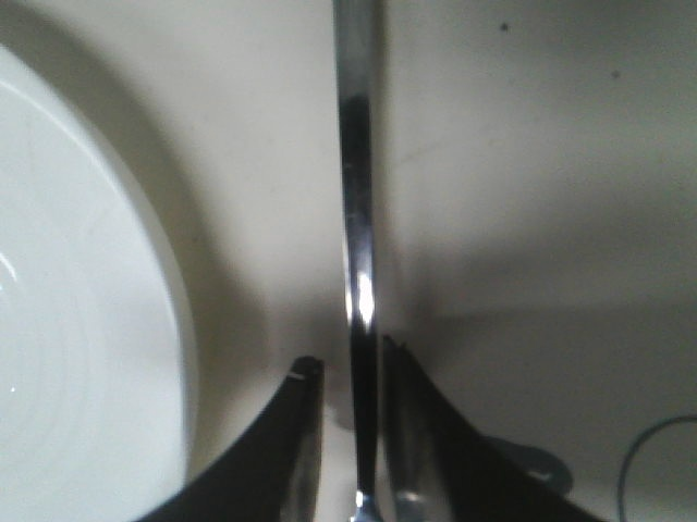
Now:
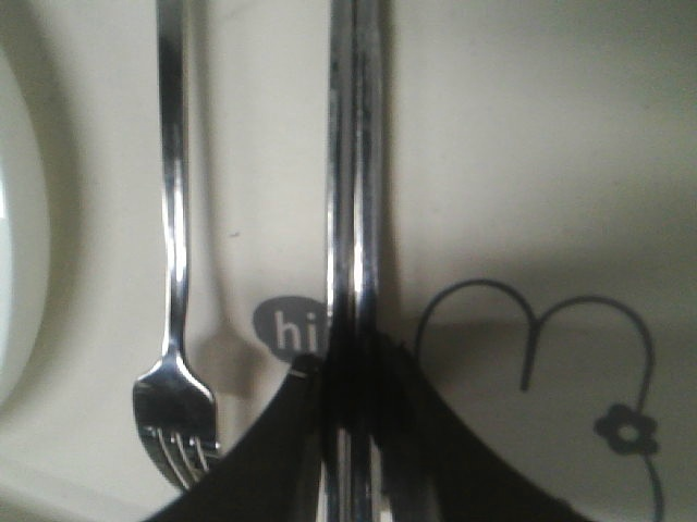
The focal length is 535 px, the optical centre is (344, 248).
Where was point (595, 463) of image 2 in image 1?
out of view
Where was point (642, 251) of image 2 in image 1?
out of view
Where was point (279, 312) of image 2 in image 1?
hidden
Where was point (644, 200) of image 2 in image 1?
out of view
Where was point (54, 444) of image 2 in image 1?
out of view
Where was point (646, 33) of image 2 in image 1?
out of view
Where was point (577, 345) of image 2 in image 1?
out of view
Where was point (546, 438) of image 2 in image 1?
out of view
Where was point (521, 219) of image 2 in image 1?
out of view
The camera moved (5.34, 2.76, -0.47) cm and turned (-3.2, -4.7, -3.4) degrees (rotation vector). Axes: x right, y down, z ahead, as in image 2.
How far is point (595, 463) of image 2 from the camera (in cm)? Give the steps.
Match in image 1: out of view, so can't triangulate
Depth by eye ≈ 11.6 cm
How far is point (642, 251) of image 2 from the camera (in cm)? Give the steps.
Match in image 1: out of view, so can't triangulate
Depth by eye ≈ 10.6 cm
